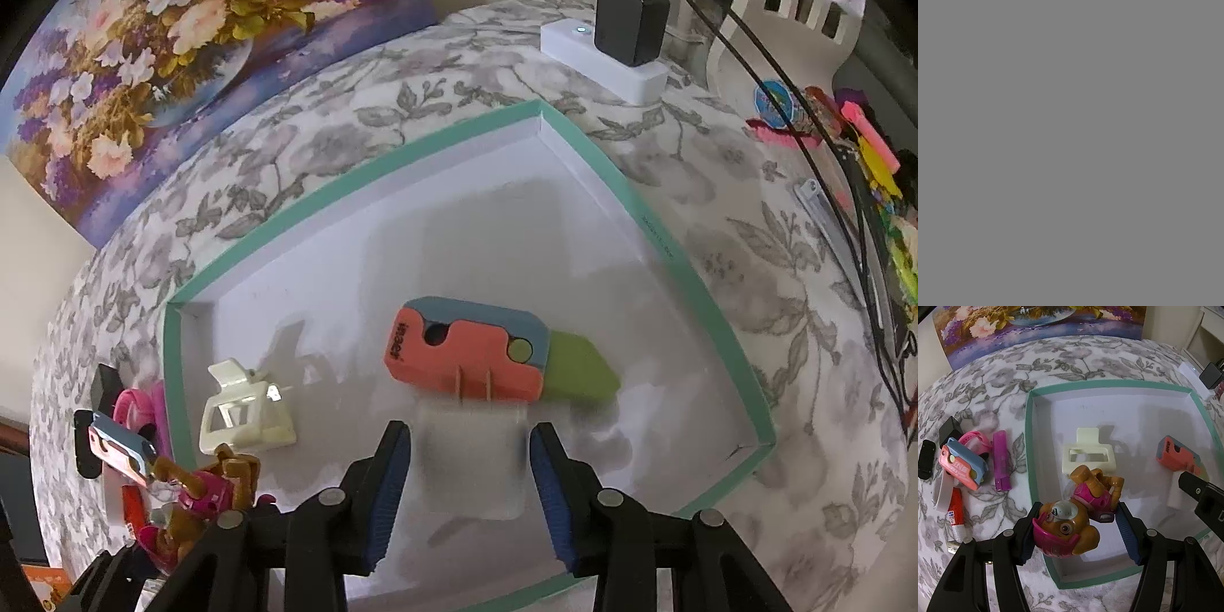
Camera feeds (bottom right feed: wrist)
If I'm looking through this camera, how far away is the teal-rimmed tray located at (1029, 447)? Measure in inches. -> 5.9 inches from the camera.
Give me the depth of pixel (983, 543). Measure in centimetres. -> It's 6.5 centimetres away.
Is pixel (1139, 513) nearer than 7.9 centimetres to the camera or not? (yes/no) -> No
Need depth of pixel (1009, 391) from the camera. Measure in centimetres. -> It's roughly 21.1 centimetres from the lens.
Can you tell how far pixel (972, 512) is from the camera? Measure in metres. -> Approximately 0.150 metres.
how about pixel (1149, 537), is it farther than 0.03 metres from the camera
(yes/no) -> Yes
